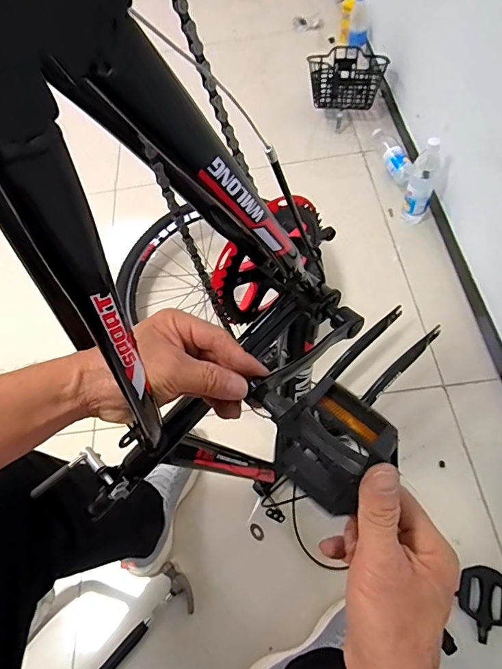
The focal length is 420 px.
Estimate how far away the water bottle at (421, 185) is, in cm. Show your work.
Edge pixels: (436, 137), (409, 222)
Physical span ~ 23.1 cm
Span in the image = sqrt((436 - 409)**2 + (222 - 137)**2) = 89 px
Distance from the camera = focal length * physical span / span in the image = 420 * 23.1 / 89 = 109.0 cm
